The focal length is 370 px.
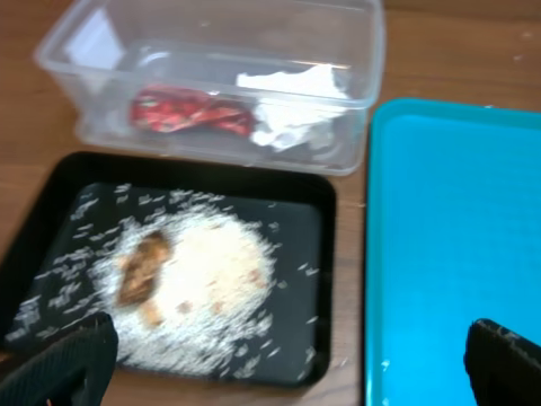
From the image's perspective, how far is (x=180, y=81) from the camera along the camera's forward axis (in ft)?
1.10

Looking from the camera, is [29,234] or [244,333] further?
[29,234]

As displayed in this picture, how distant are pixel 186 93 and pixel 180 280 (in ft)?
0.56

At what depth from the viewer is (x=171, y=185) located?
0.38 metres

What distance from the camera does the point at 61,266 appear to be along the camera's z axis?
0.34 metres

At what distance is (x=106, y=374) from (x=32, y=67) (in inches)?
21.01

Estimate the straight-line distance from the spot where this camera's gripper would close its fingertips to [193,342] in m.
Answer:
0.23

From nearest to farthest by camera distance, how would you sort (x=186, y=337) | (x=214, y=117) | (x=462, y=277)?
(x=186, y=337), (x=462, y=277), (x=214, y=117)

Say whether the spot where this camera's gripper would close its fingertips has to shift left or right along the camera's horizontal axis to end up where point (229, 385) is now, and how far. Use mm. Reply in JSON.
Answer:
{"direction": "left", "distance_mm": 36}

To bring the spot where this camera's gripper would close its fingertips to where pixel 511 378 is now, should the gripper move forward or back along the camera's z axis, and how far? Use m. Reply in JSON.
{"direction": "back", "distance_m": 0.021}

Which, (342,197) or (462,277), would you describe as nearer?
(462,277)

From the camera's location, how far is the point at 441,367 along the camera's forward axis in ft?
0.93

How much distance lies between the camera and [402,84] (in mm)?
465

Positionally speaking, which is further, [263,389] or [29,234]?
[29,234]

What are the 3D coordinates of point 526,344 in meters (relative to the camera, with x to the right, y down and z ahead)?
(0.054, 0.030, 0.073)

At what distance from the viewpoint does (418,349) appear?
11.45 inches

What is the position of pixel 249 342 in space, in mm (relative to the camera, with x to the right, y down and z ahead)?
(-17, 113, 298)

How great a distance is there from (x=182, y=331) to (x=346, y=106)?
23.1 cm

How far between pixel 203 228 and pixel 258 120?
0.12 m

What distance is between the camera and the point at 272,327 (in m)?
0.30

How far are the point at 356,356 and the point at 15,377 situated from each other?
27.0 cm

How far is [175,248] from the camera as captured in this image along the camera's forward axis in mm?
344

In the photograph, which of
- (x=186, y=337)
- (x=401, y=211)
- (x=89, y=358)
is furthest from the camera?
(x=401, y=211)

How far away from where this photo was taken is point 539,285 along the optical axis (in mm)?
316

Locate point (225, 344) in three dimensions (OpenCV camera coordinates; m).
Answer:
(-0.036, 0.114, 0.297)

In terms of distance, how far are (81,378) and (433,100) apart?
1.479 ft

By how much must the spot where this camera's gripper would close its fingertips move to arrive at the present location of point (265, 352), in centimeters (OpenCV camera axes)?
(-0.9, 8.6, 19.9)
